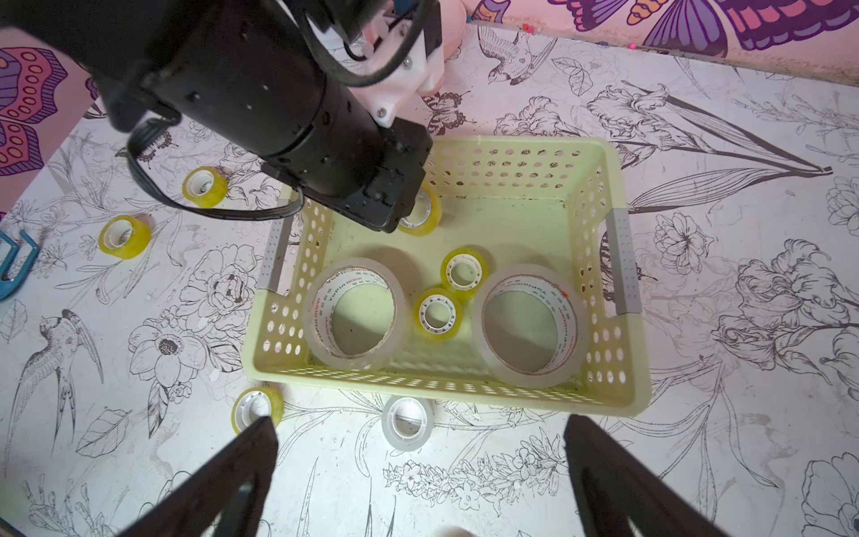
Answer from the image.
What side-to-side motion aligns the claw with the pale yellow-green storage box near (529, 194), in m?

My estimate is 0.119 metres to the right.

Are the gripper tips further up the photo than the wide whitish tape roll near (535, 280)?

No.

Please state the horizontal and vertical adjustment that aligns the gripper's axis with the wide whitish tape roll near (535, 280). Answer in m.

It's 0.103 metres to the right and 0.050 metres down in the gripper's frame.

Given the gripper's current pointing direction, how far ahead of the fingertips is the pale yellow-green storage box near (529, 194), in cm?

About 27.6 centimetres.

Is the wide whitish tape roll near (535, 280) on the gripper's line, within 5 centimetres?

No.

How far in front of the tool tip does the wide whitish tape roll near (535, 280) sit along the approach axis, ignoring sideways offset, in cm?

Estimated 18.2 centimetres.

